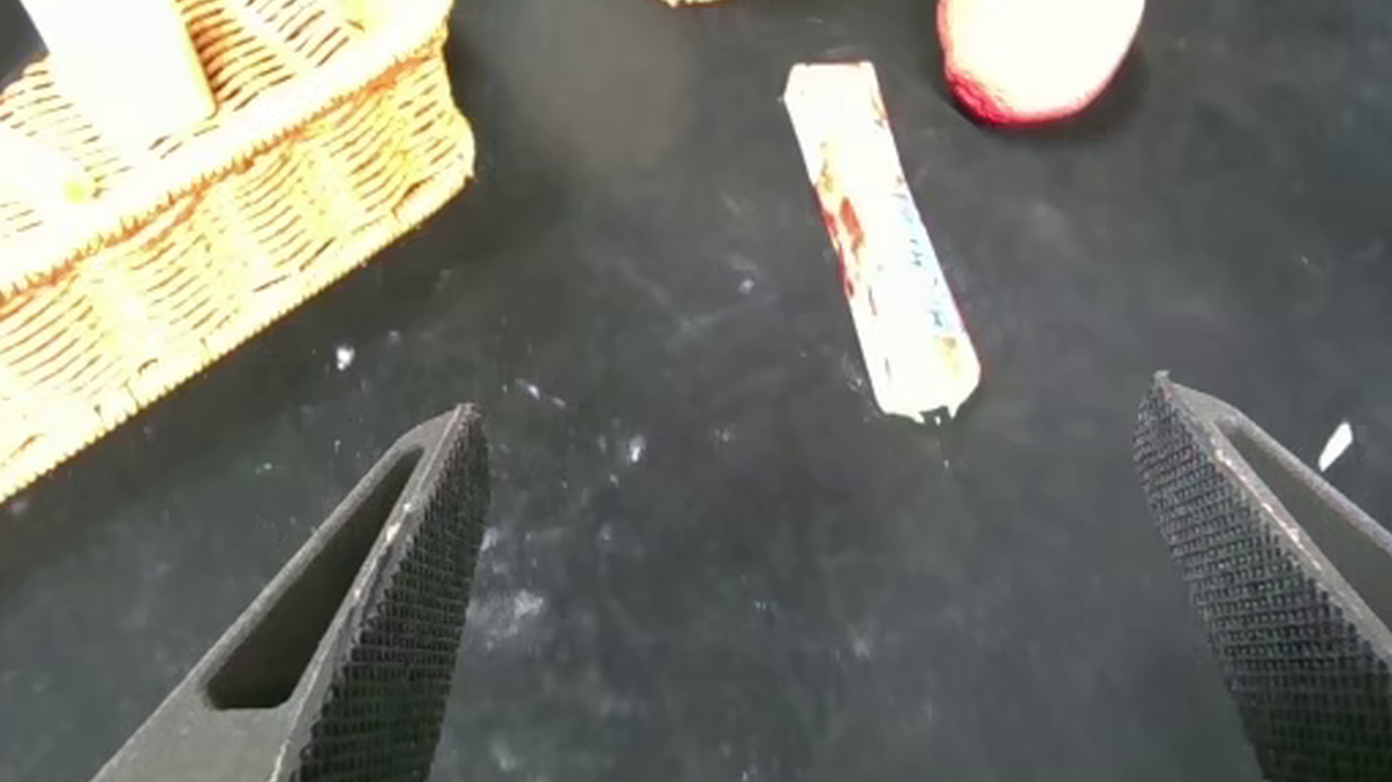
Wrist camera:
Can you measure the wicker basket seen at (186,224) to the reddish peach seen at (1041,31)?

25.9 cm

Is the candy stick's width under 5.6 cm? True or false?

true

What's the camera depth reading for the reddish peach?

28.6 cm

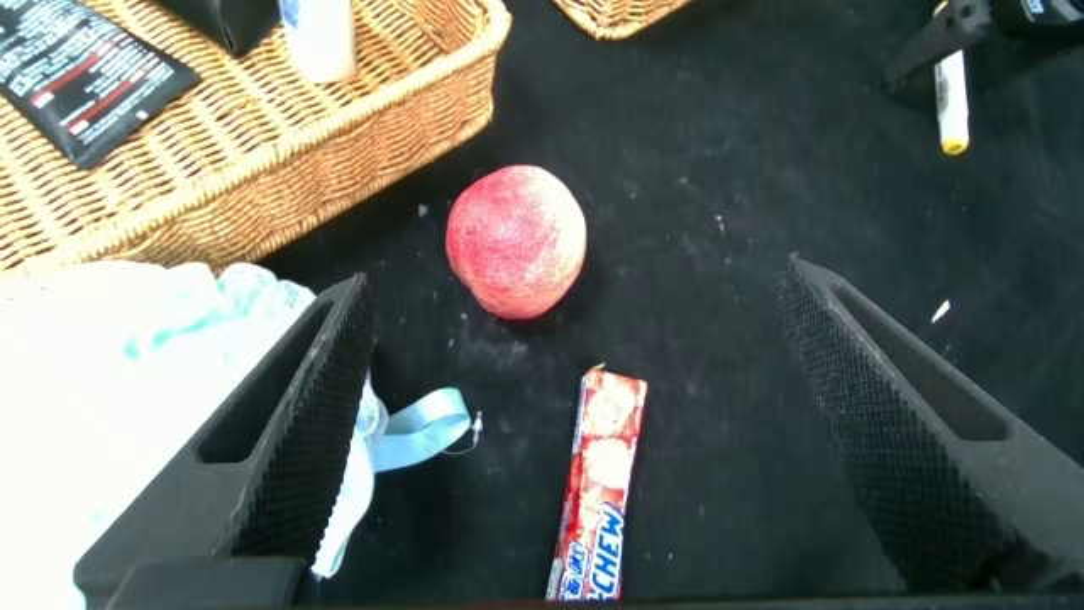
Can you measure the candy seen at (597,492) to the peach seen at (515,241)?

11.6 cm

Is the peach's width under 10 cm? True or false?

true

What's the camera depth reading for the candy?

24.3 cm

